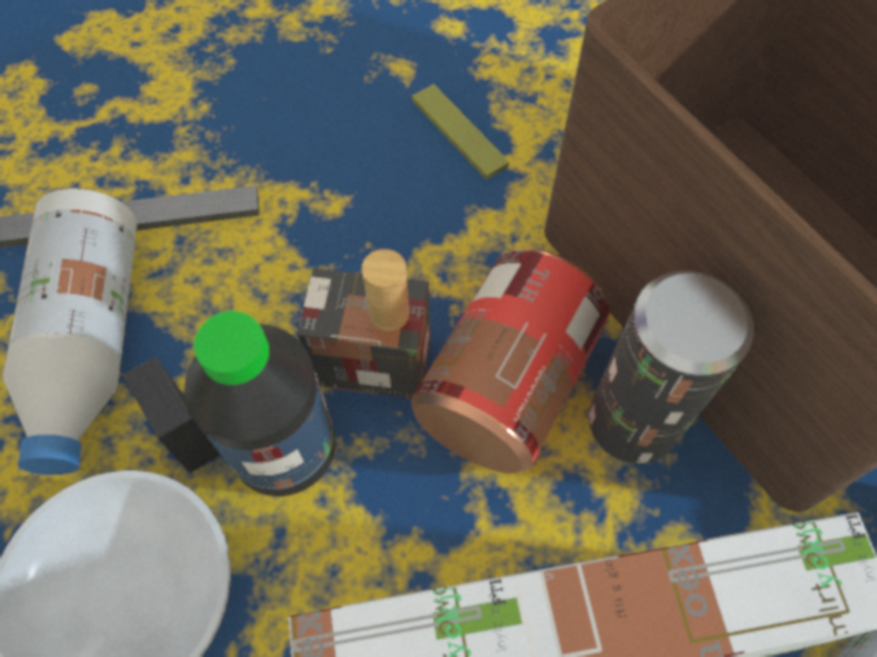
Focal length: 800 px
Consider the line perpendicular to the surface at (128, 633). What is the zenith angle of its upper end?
0 degrees
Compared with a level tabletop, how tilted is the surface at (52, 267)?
2 degrees
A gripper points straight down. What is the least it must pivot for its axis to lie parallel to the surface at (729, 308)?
90 degrees
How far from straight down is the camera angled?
27 degrees
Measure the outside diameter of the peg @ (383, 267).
21 millimeters
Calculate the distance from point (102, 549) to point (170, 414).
92 millimeters
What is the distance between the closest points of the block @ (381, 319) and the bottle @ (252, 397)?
10 millimeters
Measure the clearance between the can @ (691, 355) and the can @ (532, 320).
12 millimeters
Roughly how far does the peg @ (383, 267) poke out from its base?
47 millimeters
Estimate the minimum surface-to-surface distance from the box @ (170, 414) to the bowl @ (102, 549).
12 millimeters
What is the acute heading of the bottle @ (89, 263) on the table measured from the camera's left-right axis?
86 degrees
